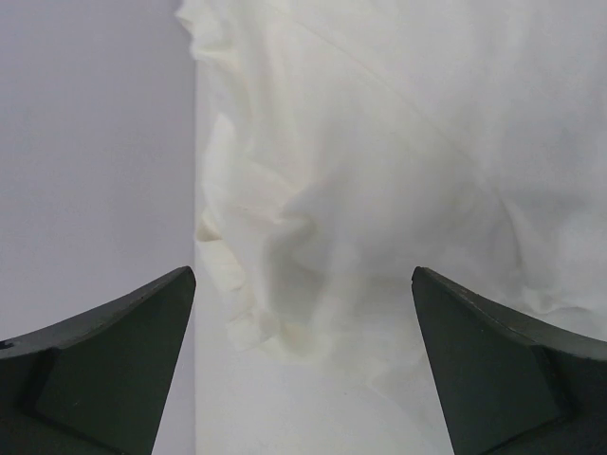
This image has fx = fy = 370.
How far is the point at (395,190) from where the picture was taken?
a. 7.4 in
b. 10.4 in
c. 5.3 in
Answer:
a.
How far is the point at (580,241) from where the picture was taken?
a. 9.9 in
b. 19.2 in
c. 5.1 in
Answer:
c.
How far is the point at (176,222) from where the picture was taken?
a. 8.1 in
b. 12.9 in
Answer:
b.
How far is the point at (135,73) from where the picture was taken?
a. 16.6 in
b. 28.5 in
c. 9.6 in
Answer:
c.
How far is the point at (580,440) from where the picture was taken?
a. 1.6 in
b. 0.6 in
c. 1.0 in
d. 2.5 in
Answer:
d.
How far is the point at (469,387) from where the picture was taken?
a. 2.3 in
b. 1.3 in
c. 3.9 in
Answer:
c.
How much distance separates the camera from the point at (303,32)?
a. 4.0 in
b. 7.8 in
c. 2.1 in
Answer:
b.
